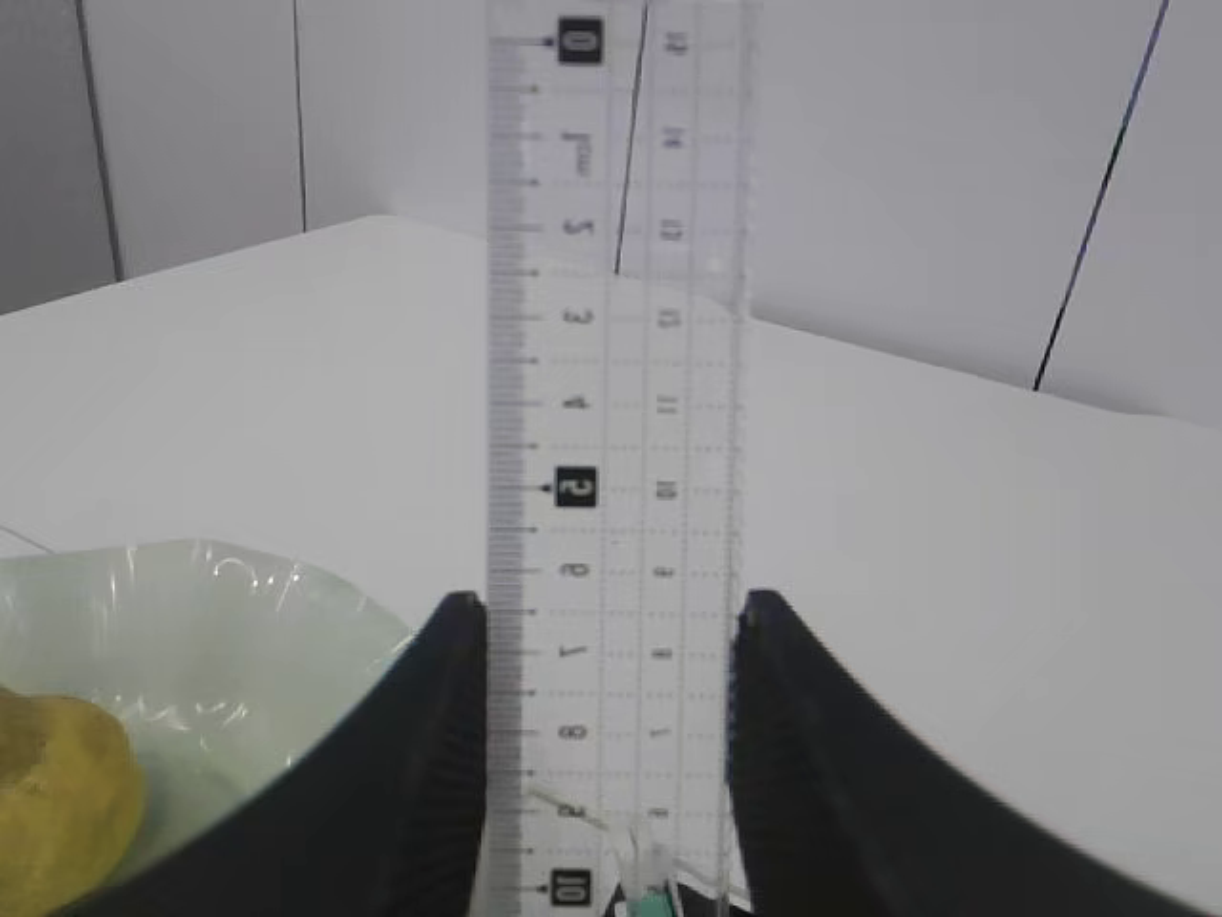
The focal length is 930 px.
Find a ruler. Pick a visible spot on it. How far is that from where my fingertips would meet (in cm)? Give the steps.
Where the fingertips would meet: pixel (605, 619), depth: about 12.1 cm
Ruler: pixel (617, 100), depth: about 11.2 cm
Ahead = object depth - fingertip depth = 11.2 - 12.1 = -0.9 cm
Right of the fingertips: about 0.2 cm
Down from the fingertips: about -6.4 cm
Distance = sqrt(ahead^2 + right^2 + down^2) = sqrt((-0.9)^2 + 0.2^2 + (-6.4)^2) = 6.5 cm
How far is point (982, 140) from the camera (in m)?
0.745
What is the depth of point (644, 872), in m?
0.117
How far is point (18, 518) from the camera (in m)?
0.481
